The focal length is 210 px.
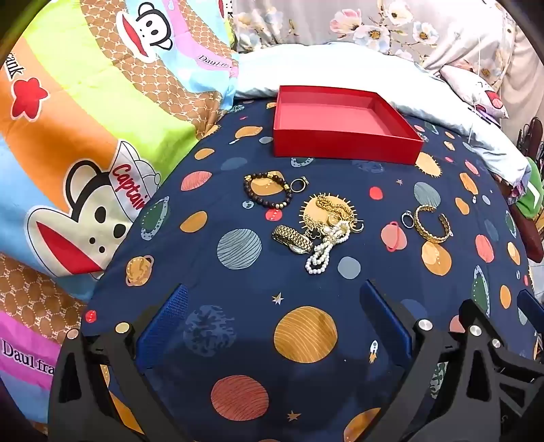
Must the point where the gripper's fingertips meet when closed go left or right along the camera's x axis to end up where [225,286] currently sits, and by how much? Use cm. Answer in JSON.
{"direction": "left", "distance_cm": 4.6}

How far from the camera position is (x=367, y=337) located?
5.97 inches

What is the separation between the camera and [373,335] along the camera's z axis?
0.15m

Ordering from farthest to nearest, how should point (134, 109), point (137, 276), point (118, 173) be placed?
point (134, 109), point (118, 173), point (137, 276)

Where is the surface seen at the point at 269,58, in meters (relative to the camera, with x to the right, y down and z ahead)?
(-0.011, -0.702, 0.703)

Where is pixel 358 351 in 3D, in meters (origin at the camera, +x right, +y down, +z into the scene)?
(0.075, 0.113, 0.145)

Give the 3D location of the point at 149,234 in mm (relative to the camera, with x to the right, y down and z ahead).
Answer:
(-156, 17, 232)

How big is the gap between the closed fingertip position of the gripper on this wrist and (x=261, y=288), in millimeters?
66

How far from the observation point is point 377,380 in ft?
0.41

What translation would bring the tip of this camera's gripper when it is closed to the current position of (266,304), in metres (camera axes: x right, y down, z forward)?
(-0.005, 0.041, 0.049)

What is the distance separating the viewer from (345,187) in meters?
0.26

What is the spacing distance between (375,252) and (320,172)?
135 millimetres

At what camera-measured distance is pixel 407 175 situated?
26.9cm

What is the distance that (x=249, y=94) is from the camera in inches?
18.05

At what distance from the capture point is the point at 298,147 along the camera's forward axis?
0.29 metres

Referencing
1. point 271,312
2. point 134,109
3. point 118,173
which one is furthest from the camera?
point 134,109

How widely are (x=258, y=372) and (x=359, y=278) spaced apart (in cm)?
12.8

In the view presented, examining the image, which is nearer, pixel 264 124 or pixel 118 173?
pixel 118 173

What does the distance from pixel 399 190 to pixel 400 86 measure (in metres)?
0.55

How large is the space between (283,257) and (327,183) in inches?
4.87

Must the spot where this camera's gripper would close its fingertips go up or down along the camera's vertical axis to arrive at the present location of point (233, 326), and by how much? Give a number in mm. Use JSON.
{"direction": "down", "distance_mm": 59}

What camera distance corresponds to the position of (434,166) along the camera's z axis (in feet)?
0.94

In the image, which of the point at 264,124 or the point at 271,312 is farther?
the point at 264,124

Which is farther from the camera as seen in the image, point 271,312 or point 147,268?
point 147,268

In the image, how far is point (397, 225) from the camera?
0.727 ft

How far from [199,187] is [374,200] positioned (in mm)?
236

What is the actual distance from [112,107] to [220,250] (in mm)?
272
